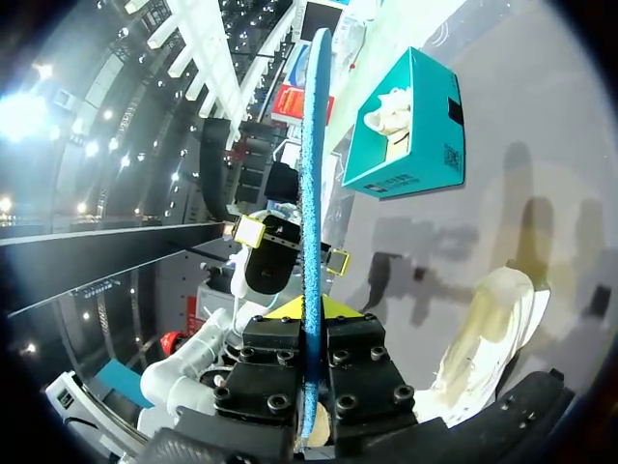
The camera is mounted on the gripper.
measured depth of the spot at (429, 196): 41.0 cm.
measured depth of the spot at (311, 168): 7.5 cm.
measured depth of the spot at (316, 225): 8.0 cm.
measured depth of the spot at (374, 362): 6.3 cm.
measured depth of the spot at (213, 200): 695.6 cm.
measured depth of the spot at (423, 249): 39.4 cm.
